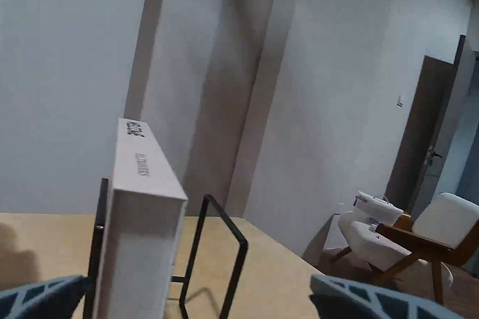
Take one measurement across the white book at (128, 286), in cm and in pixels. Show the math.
True size: about 3.1 cm
Edges: (98, 282), (168, 292)
Size in the image = sqrt((168 - 98)^2 + (292 - 282)^2) = 71 px
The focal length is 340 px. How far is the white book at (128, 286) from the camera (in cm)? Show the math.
Distance = focal length * true size / size in the image = 340 * 3.1 / 71 = 14.8 cm
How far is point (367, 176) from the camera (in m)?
2.88
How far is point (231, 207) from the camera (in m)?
2.03
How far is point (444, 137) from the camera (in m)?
2.93
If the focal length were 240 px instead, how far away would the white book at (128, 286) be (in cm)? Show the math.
Distance = focal length * true size / size in the image = 240 * 3.1 / 71 = 10.5 cm
